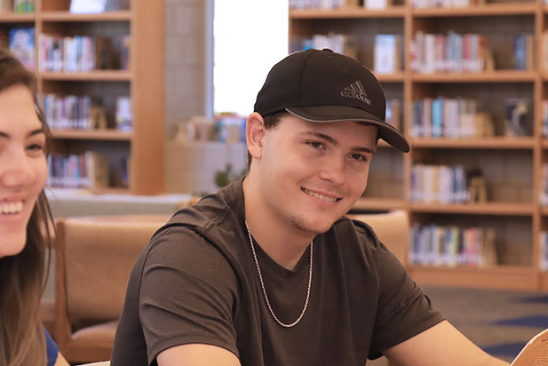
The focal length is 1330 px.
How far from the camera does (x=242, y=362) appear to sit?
220cm

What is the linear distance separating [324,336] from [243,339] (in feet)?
0.62

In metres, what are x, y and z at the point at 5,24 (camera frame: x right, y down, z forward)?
(-2.00, -1.18, 9.94)

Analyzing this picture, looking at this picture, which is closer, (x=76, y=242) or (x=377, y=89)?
(x=377, y=89)

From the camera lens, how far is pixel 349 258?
93.6 inches

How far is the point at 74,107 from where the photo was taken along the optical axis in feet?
31.4

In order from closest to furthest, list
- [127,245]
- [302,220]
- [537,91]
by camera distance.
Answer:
[302,220], [127,245], [537,91]

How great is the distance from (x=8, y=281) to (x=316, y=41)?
7.48 metres

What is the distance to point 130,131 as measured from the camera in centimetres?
929

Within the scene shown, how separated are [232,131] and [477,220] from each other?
1.79 m

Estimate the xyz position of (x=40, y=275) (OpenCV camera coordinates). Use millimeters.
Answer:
(-315, 125, 1781)

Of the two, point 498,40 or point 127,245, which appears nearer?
point 127,245

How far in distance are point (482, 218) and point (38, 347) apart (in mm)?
7210

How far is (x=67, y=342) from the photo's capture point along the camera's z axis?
4.54 metres

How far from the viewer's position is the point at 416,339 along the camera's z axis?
2383 mm

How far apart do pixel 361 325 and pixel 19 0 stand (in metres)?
7.85

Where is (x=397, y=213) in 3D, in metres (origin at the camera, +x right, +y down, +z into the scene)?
(0.43, 0.11, 4.67)

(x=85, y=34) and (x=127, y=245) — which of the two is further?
(x=85, y=34)

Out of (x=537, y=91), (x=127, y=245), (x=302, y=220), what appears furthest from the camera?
(x=537, y=91)

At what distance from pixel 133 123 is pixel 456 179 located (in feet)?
7.48

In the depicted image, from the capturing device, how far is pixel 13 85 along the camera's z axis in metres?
1.69

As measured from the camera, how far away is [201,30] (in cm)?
970

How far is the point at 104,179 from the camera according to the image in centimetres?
964
